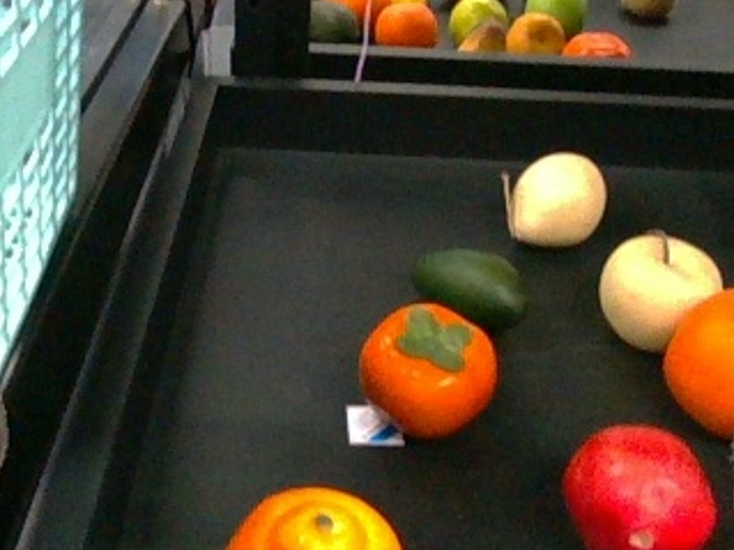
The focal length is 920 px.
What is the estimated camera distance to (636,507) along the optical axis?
0.512 meters

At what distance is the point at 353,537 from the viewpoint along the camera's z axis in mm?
450

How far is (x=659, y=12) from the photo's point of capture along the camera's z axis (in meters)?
1.189

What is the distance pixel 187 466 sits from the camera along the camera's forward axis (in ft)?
1.930

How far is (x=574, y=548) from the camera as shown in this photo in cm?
55.3

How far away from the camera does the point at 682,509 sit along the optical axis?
20.14 inches

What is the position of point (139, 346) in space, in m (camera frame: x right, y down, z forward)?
(-0.147, 0.046, 0.586)

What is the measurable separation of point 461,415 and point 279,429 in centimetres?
12.3

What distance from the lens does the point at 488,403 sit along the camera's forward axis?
0.659m

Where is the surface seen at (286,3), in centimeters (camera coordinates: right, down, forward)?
(-10.6, -35.6, 118.7)

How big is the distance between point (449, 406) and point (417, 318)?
61 mm

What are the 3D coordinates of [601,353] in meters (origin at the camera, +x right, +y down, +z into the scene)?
(0.175, 0.058, 0.715)

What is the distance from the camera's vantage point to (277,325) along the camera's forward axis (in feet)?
2.360

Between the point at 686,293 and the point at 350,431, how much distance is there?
0.855 feet

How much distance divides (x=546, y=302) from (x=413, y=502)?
0.816 feet

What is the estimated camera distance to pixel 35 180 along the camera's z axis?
0.418m
